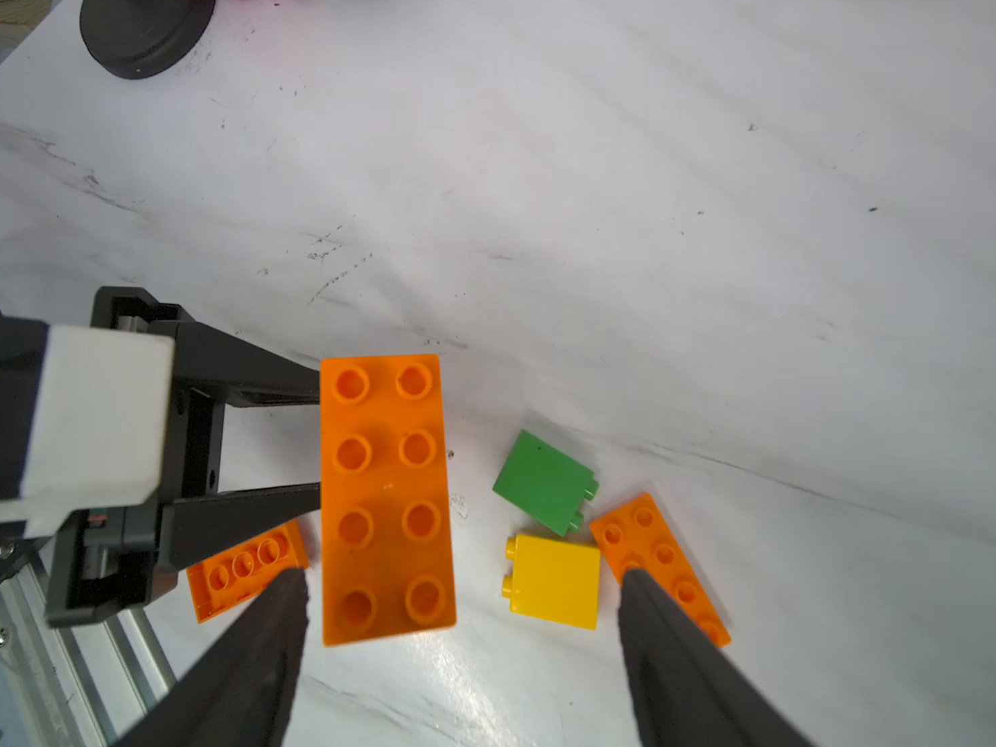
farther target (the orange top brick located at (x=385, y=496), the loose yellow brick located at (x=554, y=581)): the loose yellow brick
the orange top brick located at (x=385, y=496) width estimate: 3.0cm
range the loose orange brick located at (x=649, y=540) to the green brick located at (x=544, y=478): 5.3cm
